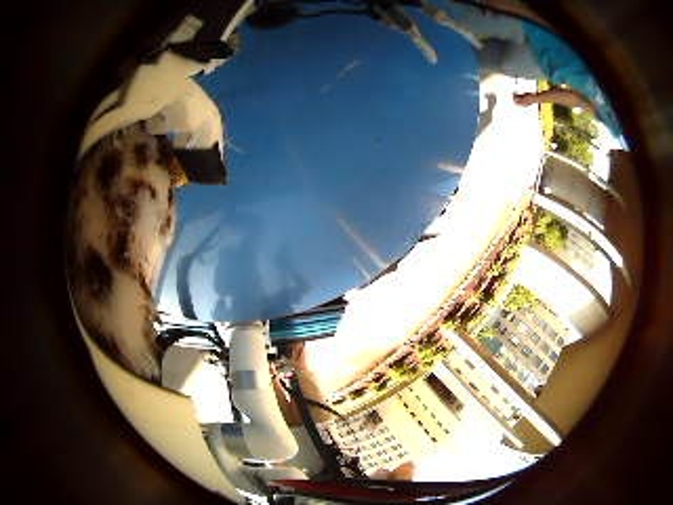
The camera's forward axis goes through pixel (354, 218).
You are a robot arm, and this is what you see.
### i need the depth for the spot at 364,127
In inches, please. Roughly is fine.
About 8 in

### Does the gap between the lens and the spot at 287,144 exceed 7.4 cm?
Yes

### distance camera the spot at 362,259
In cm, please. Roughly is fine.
About 33 cm

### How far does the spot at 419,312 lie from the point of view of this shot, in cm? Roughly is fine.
About 340 cm

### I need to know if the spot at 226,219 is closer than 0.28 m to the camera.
Yes

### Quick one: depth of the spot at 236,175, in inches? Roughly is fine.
About 6 in

